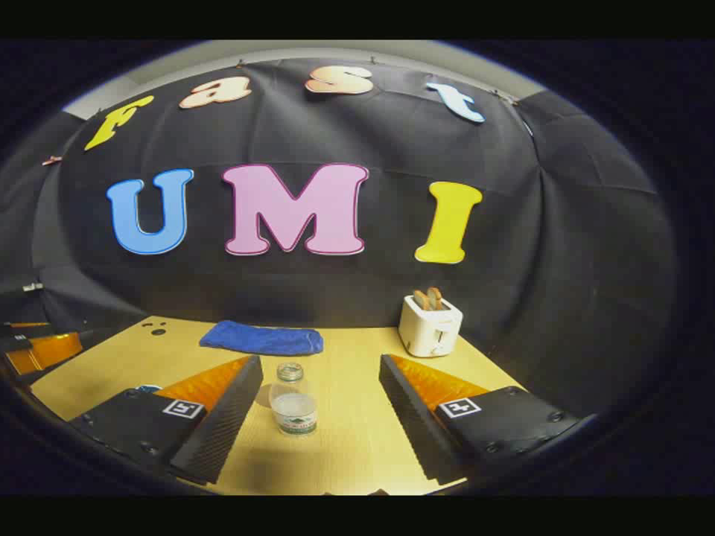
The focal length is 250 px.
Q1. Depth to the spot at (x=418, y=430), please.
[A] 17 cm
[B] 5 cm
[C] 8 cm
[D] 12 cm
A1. [C]

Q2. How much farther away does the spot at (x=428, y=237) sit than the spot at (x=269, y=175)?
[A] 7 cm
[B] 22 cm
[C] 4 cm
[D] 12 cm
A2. [D]

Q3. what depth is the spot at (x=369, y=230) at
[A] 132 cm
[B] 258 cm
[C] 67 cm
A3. [C]

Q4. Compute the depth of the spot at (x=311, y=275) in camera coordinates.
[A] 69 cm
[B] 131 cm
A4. [A]

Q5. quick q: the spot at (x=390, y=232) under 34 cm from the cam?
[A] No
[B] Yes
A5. [A]

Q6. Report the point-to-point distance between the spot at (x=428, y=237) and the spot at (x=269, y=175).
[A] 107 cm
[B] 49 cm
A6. [B]

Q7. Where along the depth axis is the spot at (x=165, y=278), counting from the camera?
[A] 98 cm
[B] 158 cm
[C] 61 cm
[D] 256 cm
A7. [C]

